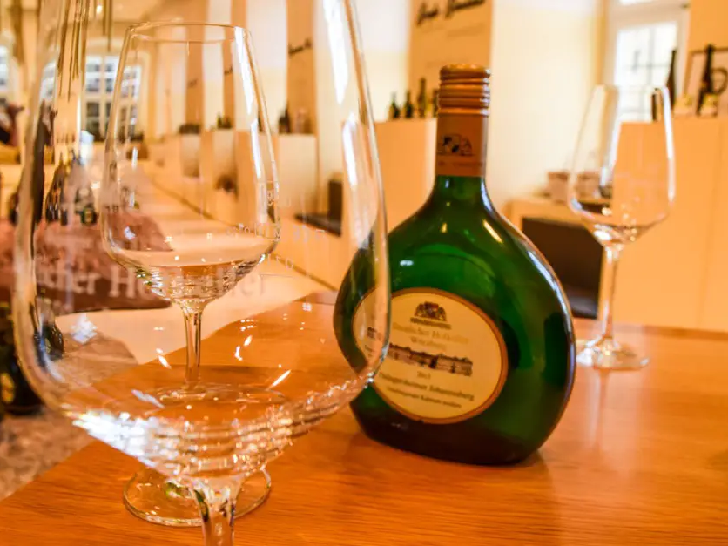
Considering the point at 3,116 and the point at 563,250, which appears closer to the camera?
the point at 563,250

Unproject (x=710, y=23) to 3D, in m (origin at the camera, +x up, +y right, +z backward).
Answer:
(0.93, 1.28, -2.56)

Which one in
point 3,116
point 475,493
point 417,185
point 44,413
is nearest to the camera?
point 475,493

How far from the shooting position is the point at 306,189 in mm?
300

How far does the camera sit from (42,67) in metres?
0.25

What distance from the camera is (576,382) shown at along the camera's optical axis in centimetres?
62

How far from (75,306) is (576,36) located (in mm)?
3608

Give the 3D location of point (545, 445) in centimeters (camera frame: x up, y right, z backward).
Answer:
(-12, 13, -49)

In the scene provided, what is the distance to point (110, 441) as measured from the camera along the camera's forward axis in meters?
0.26

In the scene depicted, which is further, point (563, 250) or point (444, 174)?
point (563, 250)

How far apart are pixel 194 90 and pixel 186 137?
0.07 ft

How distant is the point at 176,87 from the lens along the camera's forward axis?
0.31m

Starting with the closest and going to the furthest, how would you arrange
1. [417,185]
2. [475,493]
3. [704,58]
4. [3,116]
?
1. [475,493]
2. [704,58]
3. [417,185]
4. [3,116]

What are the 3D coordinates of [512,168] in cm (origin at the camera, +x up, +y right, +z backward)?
(53, 75, -352)

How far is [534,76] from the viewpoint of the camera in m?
3.44

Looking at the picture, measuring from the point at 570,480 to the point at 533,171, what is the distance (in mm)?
3298

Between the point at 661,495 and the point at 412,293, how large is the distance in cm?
20

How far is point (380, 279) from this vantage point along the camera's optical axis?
293 millimetres

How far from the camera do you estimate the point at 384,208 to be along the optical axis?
297mm

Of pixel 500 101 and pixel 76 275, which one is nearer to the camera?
pixel 76 275

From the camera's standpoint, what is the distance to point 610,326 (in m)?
0.76

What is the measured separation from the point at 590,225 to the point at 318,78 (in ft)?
2.06

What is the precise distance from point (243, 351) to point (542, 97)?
11.3ft
